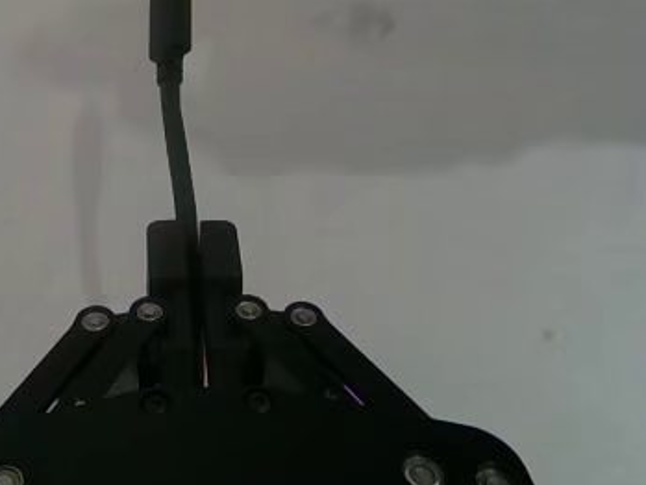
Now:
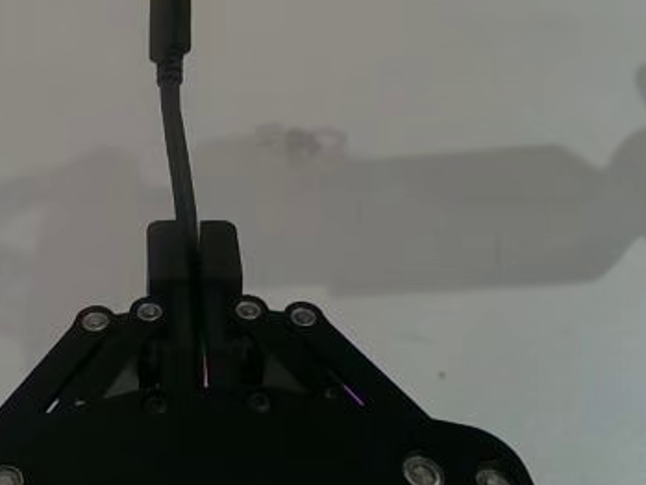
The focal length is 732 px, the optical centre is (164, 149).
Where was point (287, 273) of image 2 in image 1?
[352, 175]
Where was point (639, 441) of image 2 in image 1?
out of view
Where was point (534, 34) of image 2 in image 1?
out of view
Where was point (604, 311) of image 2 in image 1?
out of view
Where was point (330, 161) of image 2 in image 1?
[414, 34]
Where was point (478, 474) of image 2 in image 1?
on the gripper
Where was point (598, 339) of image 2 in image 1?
out of view
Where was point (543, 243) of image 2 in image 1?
out of view
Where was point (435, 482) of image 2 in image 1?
on the gripper
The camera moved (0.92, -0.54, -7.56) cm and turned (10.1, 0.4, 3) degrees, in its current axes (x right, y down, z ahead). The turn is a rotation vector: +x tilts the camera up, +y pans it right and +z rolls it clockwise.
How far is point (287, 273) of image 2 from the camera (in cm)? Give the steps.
Same point in image 1: (352, 175)
Lens distortion: small
Corrected for the turn = (352, 175) rotated by (-10.1, -0.4, -3) degrees = (355, 296)
Shift in x = 355 - 287 = 68 px
Pixels from centre = 355 - 164 = 191 px
Depth = (focal length * move right - pixels from centre * move ahead) / shift = (732 * 0.92 - 191 * (-7.56)) / 68 = (673.44 - (-1443.96)) / 68 = 2117.4 / 68 = 31.1 cm
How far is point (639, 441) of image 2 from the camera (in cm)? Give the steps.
Same point in image 1: out of view, so can't triangulate
Depth ~ 24.1 cm
